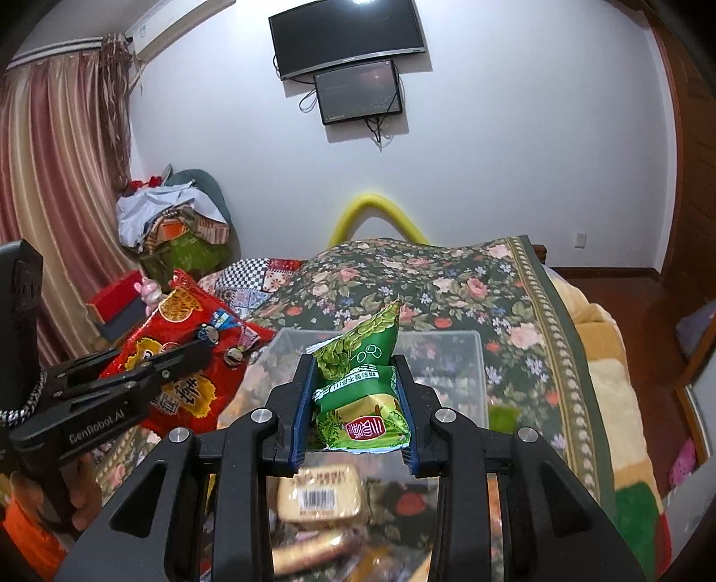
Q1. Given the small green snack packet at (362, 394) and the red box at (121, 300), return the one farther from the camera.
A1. The red box

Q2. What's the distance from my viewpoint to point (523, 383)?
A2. 281 millimeters

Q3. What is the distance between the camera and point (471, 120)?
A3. 1053 millimeters

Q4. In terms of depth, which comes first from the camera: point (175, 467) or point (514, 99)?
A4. Point (175, 467)

